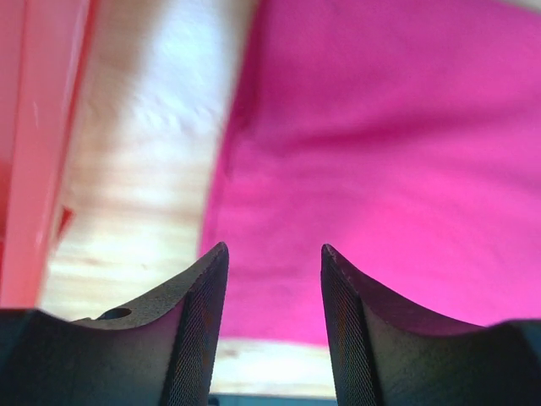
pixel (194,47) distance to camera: 15.2 centimeters
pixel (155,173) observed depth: 19.8 centimeters
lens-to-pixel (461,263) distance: 26.6 centimeters
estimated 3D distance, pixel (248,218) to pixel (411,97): 12.3 centimeters
